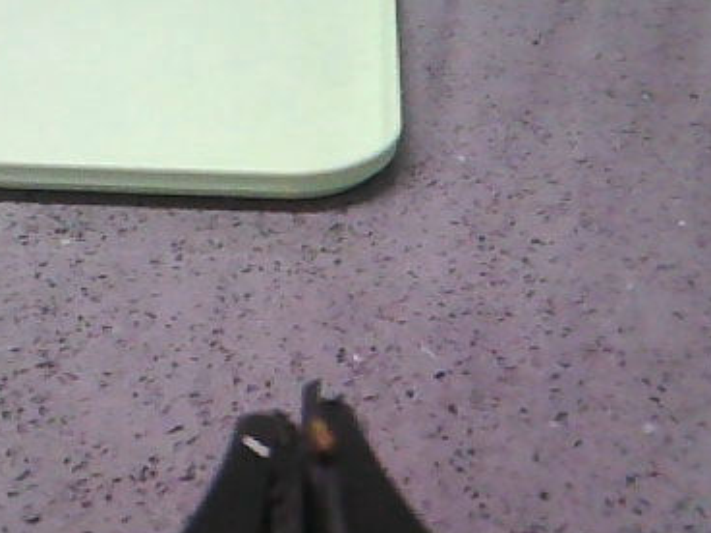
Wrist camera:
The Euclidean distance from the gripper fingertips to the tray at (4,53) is 306 mm.
